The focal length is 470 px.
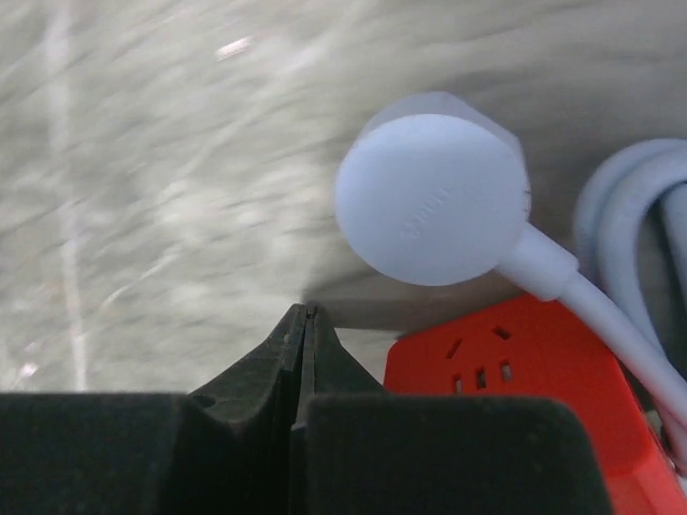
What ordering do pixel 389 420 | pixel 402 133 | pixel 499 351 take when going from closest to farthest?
pixel 389 420 < pixel 402 133 < pixel 499 351

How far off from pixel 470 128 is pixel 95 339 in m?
0.17

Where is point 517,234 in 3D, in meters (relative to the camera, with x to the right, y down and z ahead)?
(0.032, -0.004, 0.088)

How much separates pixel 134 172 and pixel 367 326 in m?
0.09

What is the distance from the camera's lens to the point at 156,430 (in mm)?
31

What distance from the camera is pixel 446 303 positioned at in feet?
0.46

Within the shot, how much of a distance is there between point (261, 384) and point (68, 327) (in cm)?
13.6

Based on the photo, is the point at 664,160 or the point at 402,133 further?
the point at 664,160

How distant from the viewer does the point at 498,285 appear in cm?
13.5

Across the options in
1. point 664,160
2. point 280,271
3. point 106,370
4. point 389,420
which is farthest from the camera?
point 106,370

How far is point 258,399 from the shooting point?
0.07m

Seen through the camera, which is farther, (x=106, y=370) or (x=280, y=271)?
(x=106, y=370)

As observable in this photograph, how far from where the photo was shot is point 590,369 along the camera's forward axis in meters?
0.11

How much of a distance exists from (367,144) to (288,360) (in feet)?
0.15

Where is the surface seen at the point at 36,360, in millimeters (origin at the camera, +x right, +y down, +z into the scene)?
(-132, 44, 194)

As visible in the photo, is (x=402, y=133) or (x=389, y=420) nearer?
(x=389, y=420)

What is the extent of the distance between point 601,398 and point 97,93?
0.15 m

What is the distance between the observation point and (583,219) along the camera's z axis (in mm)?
114

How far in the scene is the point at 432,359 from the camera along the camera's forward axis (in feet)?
0.45

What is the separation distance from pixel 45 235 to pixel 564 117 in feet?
0.54

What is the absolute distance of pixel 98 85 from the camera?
127mm

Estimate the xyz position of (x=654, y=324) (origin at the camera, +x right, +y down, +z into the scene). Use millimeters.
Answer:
(85, 18, 131)

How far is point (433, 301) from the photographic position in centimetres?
14.2
